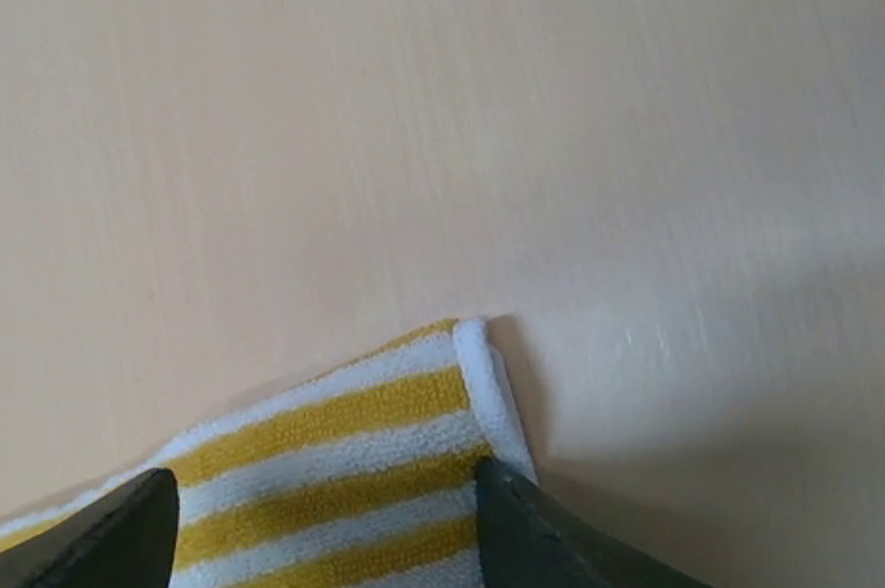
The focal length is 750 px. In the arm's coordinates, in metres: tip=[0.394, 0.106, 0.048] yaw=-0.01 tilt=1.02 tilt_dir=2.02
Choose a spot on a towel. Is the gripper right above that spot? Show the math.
Towel: pixel (312, 478)
Where the gripper would land: (353, 479)
Error right in the image ≈ -0.011 m
Error up in the image ≈ 0.000 m
Image right, in the arm's axes = (cos(yaw), sin(yaw)) = (cos(-0.01), sin(-0.01)) = (1.000, -0.010)
Image up, in the arm's axes = (-sin(yaw), cos(yaw)) = (0.010, 1.000)
Move = error right × image right + error up × image up = -0.011 × (1.000, -0.010) + 0.000 × (0.010, 1.000) = (-0.011, 0.000) m
New position = tip + move = (0.394, 0.106) + (-0.011, 0.000) = (0.383, 0.106) m
Distance to move = √((-0.011)² + 0.000²) = 0.011 m
Lined up (within 0.02 m)? 0.011 < 0.02, so yes
